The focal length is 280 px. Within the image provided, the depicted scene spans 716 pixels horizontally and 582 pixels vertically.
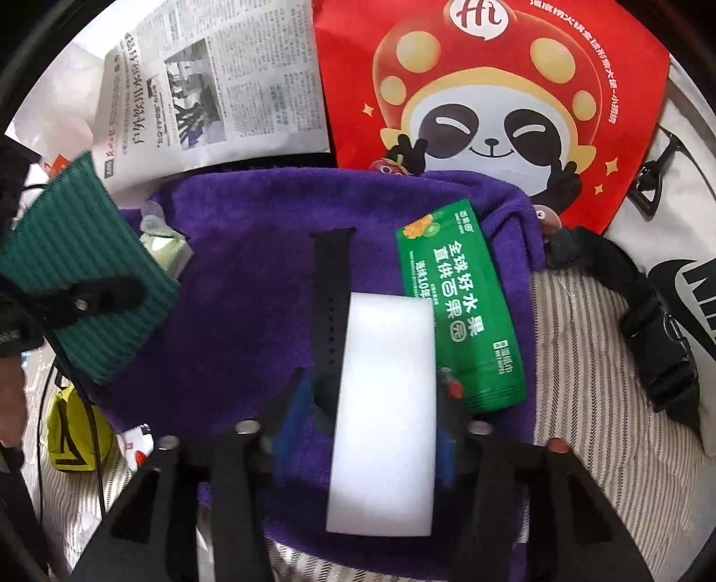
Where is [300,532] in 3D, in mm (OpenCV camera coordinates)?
(-29, 104, 91)

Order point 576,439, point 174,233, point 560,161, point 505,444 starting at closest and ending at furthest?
1. point 505,444
2. point 576,439
3. point 560,161
4. point 174,233

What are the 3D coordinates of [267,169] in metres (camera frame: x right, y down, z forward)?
(-0.078, -0.109, 0.195)

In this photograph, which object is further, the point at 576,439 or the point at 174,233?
the point at 174,233

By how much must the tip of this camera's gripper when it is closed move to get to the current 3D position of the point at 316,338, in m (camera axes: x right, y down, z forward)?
(-0.027, -0.018, 0.018)

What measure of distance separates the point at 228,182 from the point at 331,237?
4.56 inches

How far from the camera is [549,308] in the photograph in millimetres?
150

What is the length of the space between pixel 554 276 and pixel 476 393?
0.122 metres

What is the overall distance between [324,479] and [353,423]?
0.188 feet

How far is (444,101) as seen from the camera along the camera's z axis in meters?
0.128

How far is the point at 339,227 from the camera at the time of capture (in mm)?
192

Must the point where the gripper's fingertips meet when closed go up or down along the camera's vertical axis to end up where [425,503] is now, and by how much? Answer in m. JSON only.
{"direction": "down", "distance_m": 0.019}

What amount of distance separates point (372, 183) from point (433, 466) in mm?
170

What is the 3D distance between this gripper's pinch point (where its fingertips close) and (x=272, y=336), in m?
0.060

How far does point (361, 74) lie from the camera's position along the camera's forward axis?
130mm

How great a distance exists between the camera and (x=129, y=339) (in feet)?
0.392

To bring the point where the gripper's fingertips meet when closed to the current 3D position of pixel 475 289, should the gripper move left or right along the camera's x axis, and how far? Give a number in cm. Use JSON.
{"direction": "right", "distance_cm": 5.4}

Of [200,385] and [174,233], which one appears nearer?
[200,385]

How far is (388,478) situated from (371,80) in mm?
202

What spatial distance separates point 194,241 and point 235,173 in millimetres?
70

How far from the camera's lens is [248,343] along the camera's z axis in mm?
149

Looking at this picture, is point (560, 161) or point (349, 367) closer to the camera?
point (349, 367)

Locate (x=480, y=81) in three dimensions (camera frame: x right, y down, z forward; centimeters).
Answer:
(6.7, -12.9, 10.9)

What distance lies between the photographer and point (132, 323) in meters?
0.121

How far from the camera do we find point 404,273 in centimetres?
16.3

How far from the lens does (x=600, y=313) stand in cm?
14.3

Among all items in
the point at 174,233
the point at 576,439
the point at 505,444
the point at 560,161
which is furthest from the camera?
the point at 174,233
